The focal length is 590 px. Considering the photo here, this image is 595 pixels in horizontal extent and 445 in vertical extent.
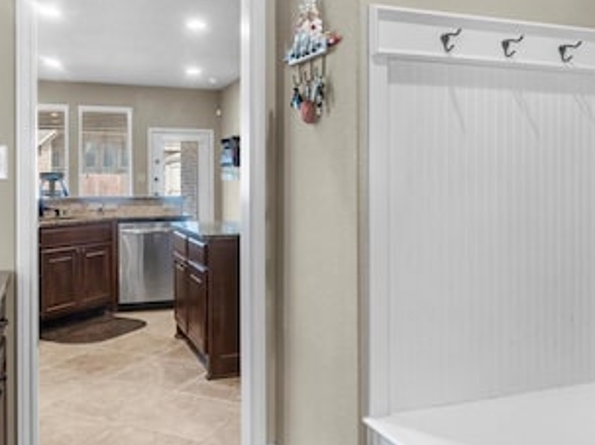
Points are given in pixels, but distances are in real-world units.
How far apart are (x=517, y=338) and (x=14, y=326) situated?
5.78 feet

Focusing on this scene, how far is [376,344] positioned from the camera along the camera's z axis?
1841 mm

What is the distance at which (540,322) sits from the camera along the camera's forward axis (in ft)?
6.89

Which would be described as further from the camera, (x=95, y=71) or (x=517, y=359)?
(x=95, y=71)

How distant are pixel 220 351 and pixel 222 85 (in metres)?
4.85

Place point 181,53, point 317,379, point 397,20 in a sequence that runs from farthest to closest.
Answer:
point 181,53 → point 317,379 → point 397,20

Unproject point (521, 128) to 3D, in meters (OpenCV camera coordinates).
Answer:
(0.75, -0.32, 2.03)

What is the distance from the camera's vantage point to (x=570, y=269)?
2138 mm

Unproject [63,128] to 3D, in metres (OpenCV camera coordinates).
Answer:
(-2.99, -1.21, 7.28)

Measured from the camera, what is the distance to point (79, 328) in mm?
5047

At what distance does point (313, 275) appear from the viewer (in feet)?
6.95

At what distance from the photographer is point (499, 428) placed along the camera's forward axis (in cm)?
180

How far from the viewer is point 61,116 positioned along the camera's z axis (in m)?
7.27

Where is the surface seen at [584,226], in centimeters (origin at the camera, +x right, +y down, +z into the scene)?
(99, 1, 214)

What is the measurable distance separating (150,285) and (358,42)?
4492 millimetres

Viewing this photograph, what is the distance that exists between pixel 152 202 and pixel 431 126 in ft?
20.6

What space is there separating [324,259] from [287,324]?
18.9 inches

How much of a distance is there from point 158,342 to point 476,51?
138 inches

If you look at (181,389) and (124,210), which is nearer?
(181,389)

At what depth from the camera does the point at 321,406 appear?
2.11 m

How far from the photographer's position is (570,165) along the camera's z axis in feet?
6.91

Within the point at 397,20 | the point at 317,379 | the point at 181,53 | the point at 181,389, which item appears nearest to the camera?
the point at 397,20
